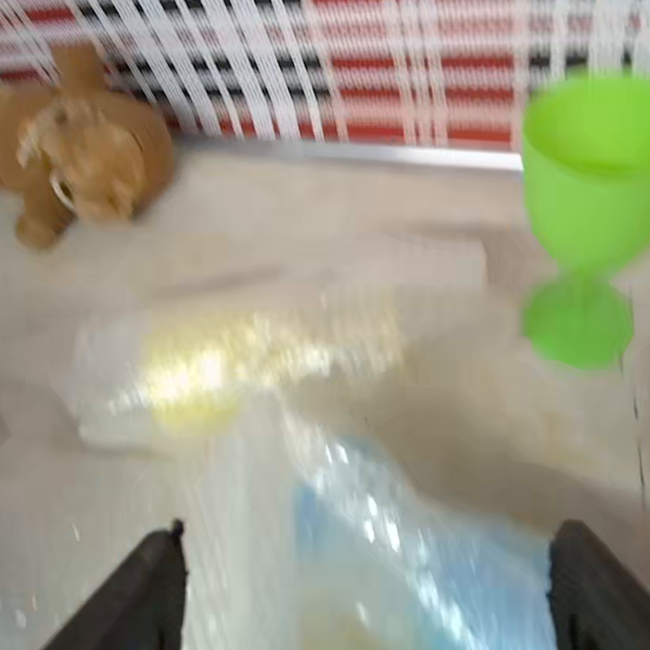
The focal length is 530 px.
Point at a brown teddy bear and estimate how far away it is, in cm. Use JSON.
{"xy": [71, 147], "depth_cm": 51.4}
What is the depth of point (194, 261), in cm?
52.0
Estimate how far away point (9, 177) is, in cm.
56.3
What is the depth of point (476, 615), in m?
0.23
